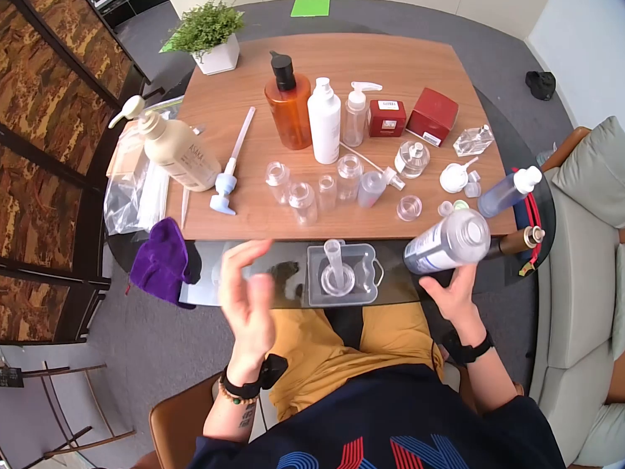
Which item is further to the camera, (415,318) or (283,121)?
(415,318)

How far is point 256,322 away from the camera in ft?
0.865

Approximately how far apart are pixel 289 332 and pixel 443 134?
0.489 metres

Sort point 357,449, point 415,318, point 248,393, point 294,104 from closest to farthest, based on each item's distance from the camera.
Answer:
point 357,449 → point 248,393 → point 294,104 → point 415,318

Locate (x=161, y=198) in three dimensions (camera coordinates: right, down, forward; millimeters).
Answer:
(-305, -72, 448)

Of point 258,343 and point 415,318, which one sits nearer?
point 258,343

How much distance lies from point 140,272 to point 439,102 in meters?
0.673

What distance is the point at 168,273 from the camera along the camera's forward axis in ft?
1.403

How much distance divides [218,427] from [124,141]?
23.87 inches

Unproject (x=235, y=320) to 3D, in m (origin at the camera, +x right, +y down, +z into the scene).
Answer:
(-0.087, 0.098, 0.270)

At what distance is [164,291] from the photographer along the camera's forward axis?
1.394 ft

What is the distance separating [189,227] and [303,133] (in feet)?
0.885

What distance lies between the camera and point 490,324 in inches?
36.58

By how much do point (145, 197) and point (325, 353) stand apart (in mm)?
497

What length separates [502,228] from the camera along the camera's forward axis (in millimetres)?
402

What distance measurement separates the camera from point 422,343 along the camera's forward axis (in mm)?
541

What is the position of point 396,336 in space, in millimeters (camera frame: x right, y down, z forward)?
(210, 255, 581)

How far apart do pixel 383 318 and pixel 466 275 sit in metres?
0.357

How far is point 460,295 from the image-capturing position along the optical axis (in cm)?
32.9

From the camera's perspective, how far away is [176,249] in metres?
0.419

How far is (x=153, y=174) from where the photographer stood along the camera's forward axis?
453 millimetres

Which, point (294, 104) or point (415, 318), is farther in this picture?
point (415, 318)

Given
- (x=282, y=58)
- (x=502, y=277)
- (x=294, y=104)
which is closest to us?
(x=282, y=58)
